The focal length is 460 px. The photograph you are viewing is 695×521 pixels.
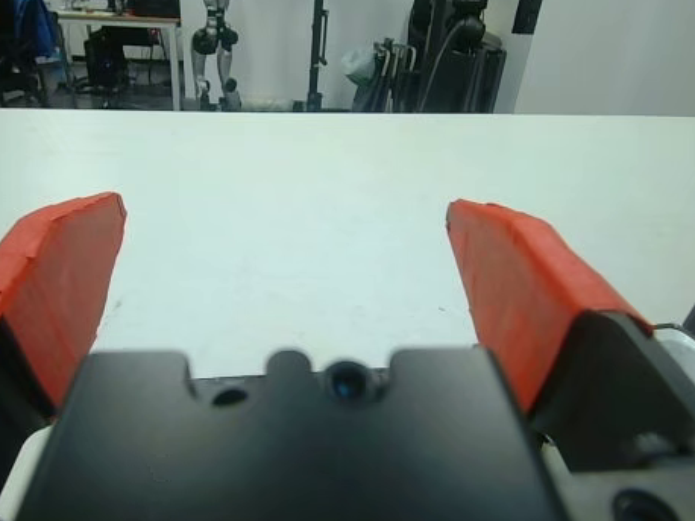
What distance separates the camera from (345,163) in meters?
0.493

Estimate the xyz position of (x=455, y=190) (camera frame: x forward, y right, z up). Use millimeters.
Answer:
(440, 100, 65)

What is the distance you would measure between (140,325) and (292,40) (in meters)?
2.447

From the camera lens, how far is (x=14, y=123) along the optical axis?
536 mm

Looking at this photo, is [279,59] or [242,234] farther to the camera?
[279,59]

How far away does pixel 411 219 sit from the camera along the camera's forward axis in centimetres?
37.1

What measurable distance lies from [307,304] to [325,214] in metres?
0.128

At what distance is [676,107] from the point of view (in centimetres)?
270.3

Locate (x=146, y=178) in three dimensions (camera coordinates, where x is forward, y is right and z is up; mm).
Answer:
(402, -185, 76)

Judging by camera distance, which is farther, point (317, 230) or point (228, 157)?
point (228, 157)

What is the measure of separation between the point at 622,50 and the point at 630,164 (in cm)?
247.4

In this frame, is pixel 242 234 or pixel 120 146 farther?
pixel 120 146

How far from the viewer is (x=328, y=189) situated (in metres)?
0.416

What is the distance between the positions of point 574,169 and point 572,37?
2.395 meters

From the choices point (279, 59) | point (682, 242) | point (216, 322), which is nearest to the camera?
point (216, 322)

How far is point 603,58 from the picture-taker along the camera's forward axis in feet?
8.340

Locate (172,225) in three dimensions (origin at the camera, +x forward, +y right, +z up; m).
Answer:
(0.320, -0.128, 0.025)

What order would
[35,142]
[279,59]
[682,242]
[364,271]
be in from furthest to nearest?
[279,59] > [35,142] > [682,242] > [364,271]

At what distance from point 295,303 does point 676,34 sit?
3.070 m

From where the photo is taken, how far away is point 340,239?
1.078ft

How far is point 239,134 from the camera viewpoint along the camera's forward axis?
0.567m

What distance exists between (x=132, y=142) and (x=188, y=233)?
261 mm

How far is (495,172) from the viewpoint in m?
0.498
